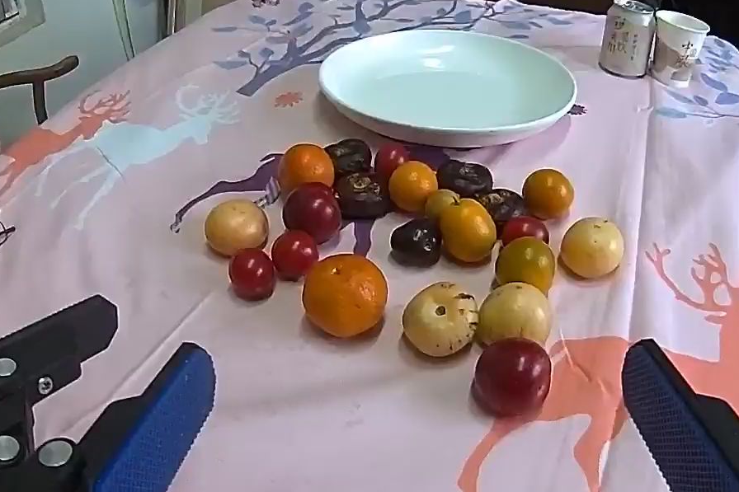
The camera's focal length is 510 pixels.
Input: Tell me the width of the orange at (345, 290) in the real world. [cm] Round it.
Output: Maybe 5 cm.
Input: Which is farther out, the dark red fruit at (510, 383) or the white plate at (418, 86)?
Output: the white plate
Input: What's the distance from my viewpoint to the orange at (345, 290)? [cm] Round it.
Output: Its depth is about 28 cm.
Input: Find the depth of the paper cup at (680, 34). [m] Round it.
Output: About 0.53 m from the camera.
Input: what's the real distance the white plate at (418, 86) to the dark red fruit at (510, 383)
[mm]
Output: ~369 mm
